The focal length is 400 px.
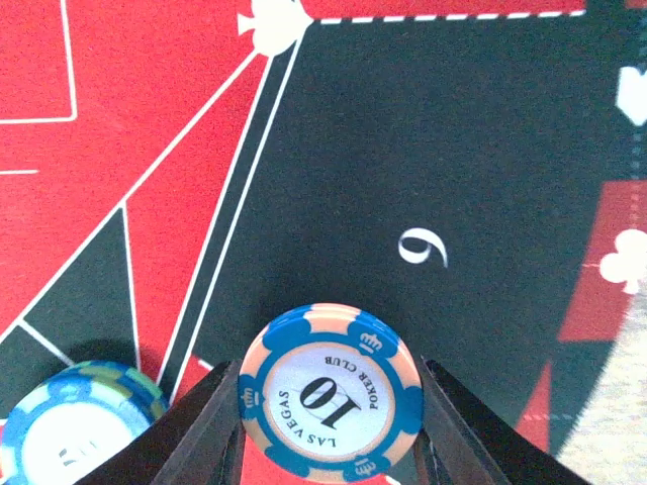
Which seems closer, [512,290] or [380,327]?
[380,327]

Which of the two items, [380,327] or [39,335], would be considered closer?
[380,327]

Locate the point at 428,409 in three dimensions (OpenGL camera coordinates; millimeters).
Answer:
(18, -28, -67)

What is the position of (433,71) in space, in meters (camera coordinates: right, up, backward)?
(0.027, 0.042, -0.097)

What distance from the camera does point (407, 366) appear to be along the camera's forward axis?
80 millimetres

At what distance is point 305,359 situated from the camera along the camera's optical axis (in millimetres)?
82

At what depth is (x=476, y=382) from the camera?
0.346 feet

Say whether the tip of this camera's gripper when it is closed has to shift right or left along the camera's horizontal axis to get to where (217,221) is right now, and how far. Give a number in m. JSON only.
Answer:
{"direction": "left", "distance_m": 0.028}

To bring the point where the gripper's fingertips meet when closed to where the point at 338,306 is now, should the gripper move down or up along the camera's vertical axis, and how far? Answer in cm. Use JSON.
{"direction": "up", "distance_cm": 2.1}

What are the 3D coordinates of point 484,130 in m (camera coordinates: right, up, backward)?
(0.041, 0.028, -0.098)

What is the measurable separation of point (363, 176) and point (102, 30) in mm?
73

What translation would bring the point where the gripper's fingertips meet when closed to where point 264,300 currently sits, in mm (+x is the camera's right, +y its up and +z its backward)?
(-17, 19, -8)

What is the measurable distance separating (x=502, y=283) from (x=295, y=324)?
0.06 m

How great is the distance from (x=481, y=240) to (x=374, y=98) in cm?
4.5

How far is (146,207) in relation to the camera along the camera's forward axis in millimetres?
100

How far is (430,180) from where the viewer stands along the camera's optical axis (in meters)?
0.10

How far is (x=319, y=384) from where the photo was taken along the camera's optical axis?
8.3 cm

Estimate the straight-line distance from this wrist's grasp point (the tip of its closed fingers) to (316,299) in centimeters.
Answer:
2.1

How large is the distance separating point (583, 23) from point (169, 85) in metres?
0.10

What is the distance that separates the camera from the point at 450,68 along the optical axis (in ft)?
0.32

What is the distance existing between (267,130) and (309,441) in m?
0.07

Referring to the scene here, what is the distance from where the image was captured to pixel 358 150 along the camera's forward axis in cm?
9.9

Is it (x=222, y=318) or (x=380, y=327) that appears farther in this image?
(x=222, y=318)

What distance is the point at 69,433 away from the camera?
0.10 meters

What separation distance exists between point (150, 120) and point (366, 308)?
7.3 cm
